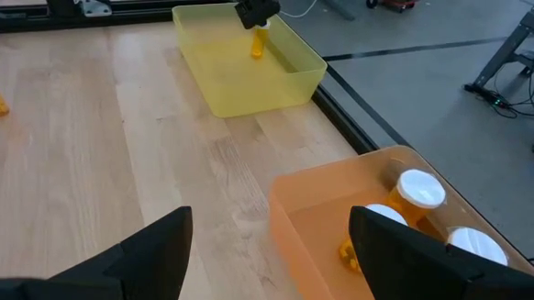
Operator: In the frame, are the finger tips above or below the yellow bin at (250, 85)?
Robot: below
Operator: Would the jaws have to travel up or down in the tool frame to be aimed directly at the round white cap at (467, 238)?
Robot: down
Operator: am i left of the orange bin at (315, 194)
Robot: yes
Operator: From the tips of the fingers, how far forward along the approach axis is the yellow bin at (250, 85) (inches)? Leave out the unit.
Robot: 13.0
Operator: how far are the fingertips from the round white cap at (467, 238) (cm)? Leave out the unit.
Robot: 25.0
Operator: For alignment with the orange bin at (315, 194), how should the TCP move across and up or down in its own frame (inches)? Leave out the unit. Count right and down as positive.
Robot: 2.8, 3.6
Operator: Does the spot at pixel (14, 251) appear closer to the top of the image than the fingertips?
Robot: no
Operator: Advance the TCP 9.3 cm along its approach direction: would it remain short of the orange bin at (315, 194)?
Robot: yes
